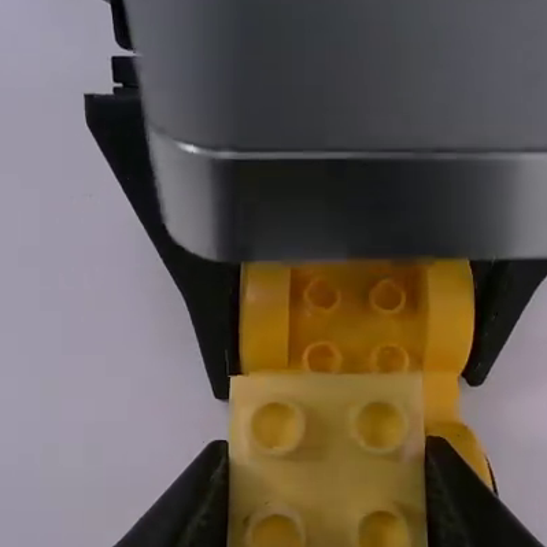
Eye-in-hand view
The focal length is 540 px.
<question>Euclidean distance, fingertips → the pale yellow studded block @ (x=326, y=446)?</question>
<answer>0.008 m</answer>
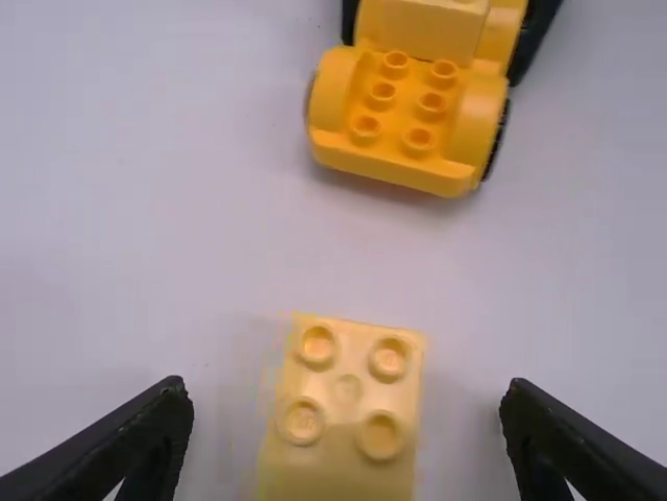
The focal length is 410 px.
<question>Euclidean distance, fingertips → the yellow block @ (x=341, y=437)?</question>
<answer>0.013 m</answer>
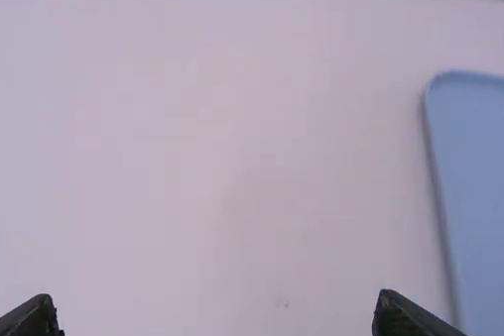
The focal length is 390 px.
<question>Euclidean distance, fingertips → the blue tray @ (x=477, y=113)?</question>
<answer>0.300 m</answer>
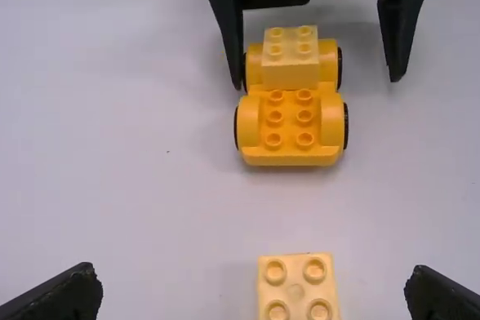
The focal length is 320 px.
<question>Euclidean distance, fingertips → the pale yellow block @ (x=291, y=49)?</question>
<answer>0.136 m</answer>
